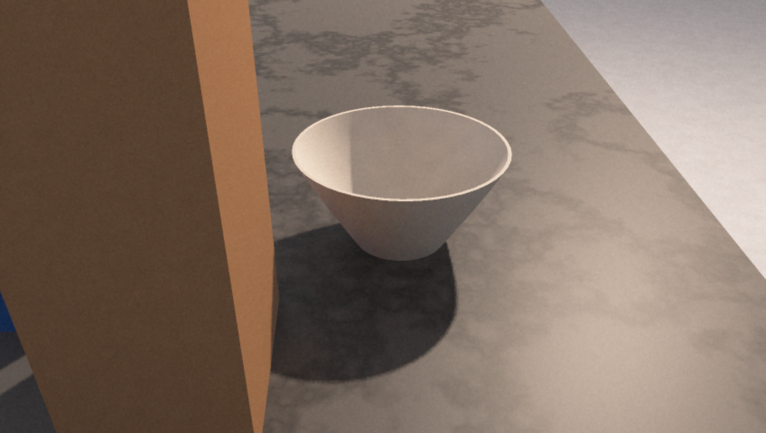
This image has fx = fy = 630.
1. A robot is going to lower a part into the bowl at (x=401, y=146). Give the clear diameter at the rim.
10.3 cm
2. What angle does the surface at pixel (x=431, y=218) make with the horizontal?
61 degrees
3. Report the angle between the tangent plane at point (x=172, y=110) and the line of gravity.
0 degrees
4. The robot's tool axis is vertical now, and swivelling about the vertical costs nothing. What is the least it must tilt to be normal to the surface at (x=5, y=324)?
90 degrees
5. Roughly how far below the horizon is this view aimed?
32 degrees
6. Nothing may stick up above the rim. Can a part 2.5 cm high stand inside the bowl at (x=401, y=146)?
yes
